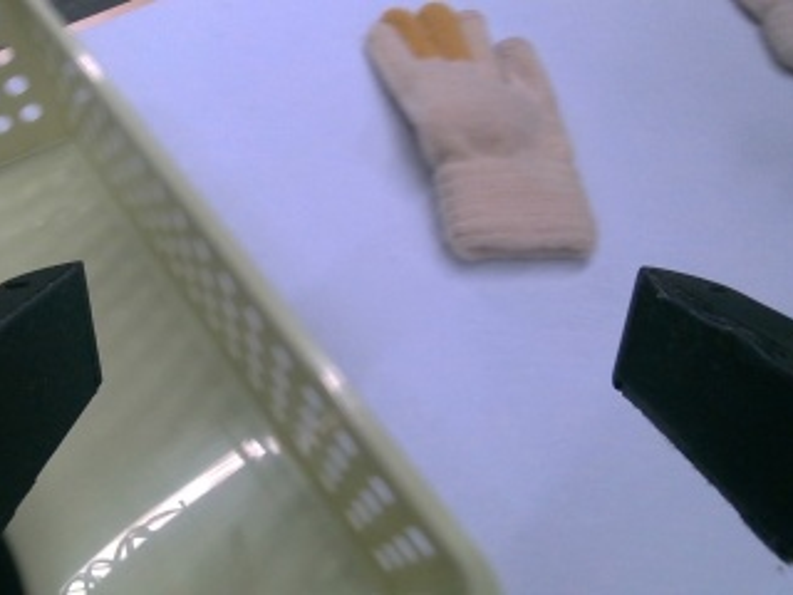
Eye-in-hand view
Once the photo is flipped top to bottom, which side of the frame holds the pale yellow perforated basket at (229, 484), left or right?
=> Left
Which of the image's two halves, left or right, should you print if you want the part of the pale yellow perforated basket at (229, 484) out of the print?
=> Right
